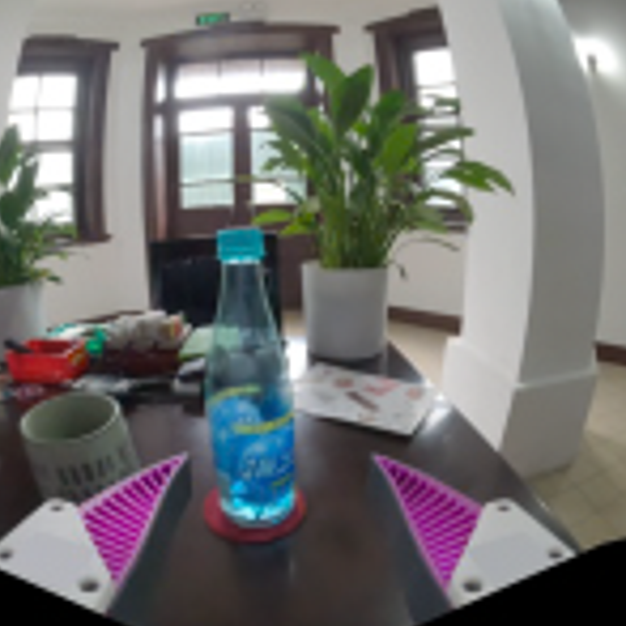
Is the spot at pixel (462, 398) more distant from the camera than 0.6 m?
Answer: yes
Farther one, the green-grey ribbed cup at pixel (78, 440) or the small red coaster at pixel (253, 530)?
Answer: the small red coaster
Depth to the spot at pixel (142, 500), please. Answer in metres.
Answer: 0.101 m
